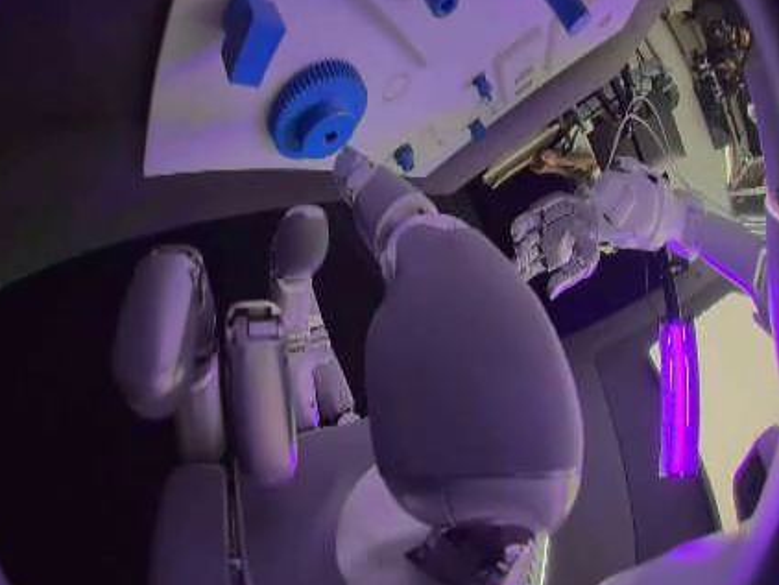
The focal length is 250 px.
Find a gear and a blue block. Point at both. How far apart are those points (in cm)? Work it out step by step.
Gear: at (316, 107), depth ≈ 12.1 cm
Blue block: at (251, 32), depth ≈ 5.6 cm
Offset in the image plane ≈ 1.7 cm
Depth offset = 12.1 − 5.6 = 6.5 cm
Straight-line distance = √(offset in the image plane² + depth offset²) = √(1.7² + 6.5²) = 6.7 cm
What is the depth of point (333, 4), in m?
0.085
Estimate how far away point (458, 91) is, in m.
0.202
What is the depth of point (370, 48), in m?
0.118
